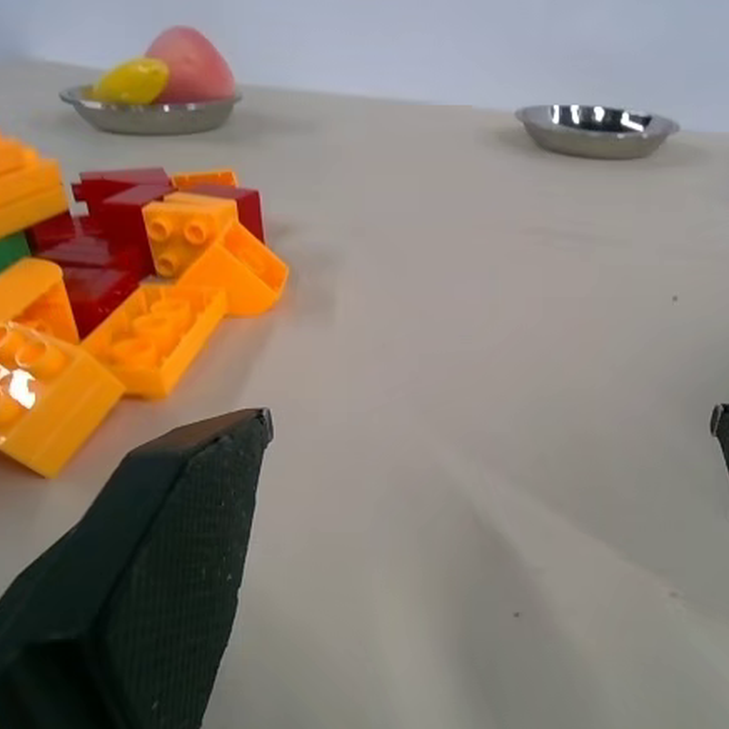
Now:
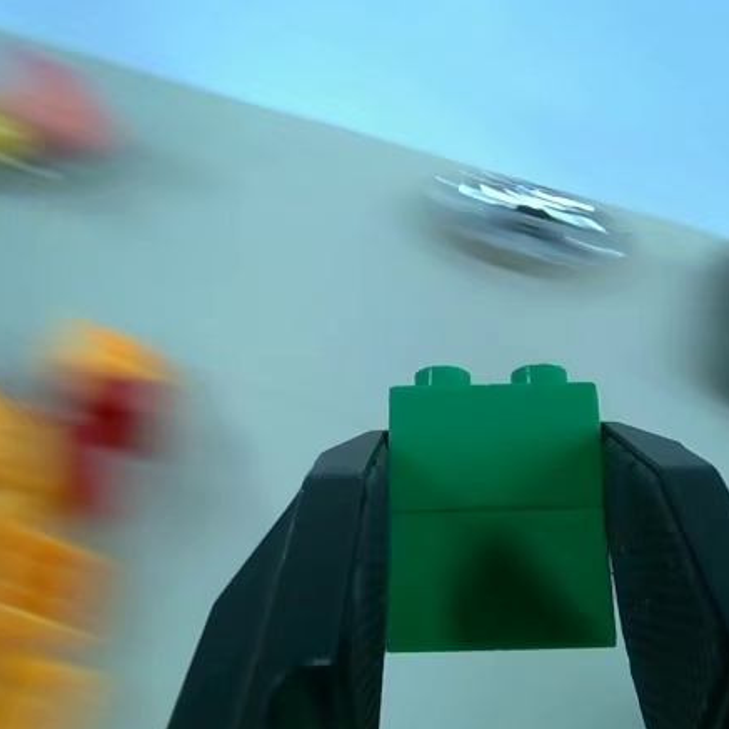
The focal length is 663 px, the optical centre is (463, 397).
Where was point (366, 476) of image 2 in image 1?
on the gripper
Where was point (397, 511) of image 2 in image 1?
on the gripper
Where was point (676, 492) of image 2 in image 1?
on the gripper
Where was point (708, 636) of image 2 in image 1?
on the gripper
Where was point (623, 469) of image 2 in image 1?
on the gripper
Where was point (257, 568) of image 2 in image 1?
on the gripper
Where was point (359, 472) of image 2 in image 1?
on the gripper
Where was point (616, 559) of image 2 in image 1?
on the gripper
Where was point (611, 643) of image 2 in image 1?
on the gripper
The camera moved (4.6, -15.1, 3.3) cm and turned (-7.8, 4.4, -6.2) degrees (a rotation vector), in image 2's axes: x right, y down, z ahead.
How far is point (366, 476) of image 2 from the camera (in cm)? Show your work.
In image 1: it moves with the camera, so can't triangulate
Depth by eye: about 7.7 cm
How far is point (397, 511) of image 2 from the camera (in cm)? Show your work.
In image 1: it moves with the camera, so can't triangulate
Depth by eye: about 9.6 cm
